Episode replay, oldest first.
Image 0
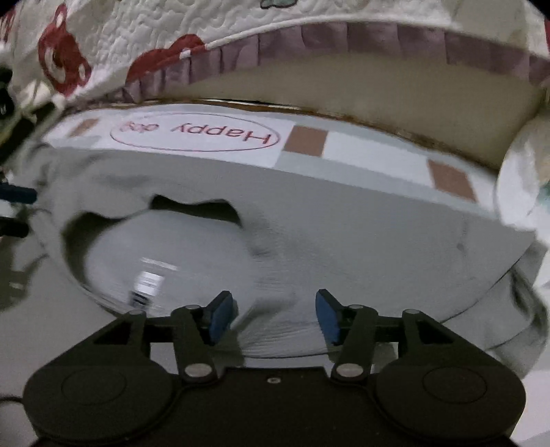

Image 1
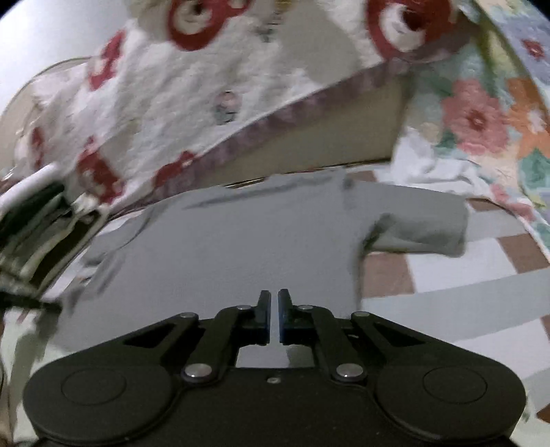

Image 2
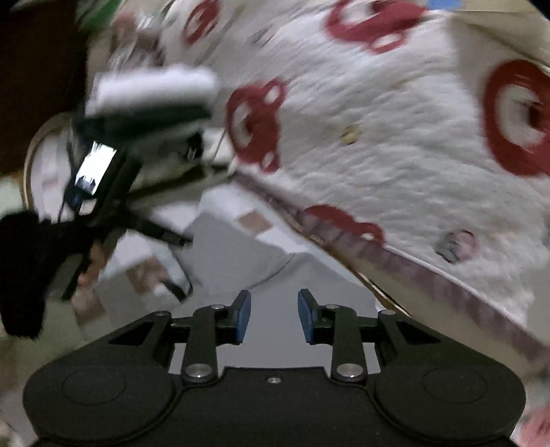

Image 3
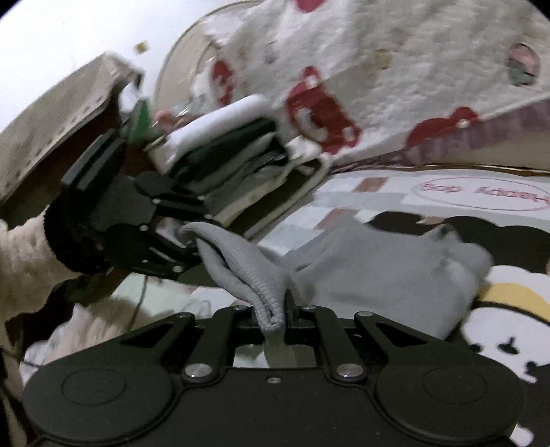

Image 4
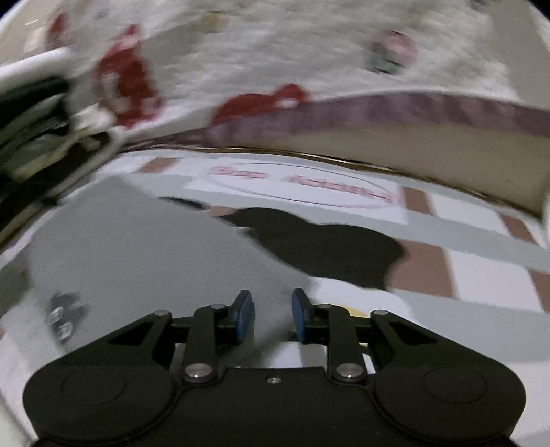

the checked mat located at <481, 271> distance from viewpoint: 8.1 inches.
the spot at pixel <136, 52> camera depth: 14.2 inches.
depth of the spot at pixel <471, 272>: 8.1 inches.
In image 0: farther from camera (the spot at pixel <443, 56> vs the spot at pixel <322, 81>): The spot at pixel <322, 81>.
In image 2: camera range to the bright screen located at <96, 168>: 8.6 inches.
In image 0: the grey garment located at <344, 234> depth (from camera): 7.9 inches.
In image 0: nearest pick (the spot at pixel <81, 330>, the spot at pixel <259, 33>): The spot at pixel <81, 330>.
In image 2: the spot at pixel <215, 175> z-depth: 24.0 inches.
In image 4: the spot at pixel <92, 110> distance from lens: 15.1 inches.
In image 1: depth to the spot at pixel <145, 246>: 18.8 inches.
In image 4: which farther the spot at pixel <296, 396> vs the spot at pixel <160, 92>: The spot at pixel <160, 92>.
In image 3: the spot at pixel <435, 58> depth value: 11.7 inches.
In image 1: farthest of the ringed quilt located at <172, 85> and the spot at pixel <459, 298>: The ringed quilt located at <172, 85>.
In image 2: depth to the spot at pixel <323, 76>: 16.8 inches.
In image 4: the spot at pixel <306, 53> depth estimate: 12.0 inches.
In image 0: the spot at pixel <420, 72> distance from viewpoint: 9.0 inches.
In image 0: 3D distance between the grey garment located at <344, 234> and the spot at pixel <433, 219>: 3.9 inches.
